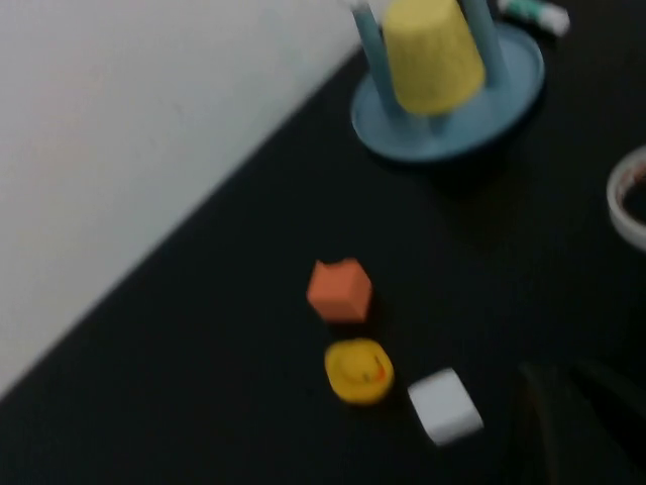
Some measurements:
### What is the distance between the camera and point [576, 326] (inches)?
16.8 inches.

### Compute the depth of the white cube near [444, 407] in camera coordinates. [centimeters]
41.1 centimeters.

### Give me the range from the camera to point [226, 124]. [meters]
Point [226, 124] sits about 0.692 meters away.

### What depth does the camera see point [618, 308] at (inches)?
16.7 inches.

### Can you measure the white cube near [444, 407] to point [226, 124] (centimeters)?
The distance is about 41.9 centimeters.

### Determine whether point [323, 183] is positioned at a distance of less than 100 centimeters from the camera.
yes

